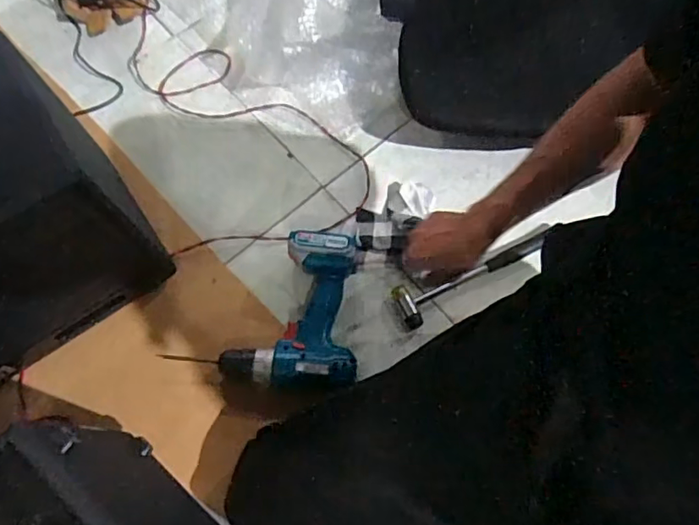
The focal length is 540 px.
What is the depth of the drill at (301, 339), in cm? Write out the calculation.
Edge pixels: (294, 231), (294, 388)
Physical size ~ 21.7 cm
Size in pixels = 388 - 231 = 157 px
Distance from the camera = focal length * physical size / size in pixels = 540 * 21.7 / 157 = 74.6 cm
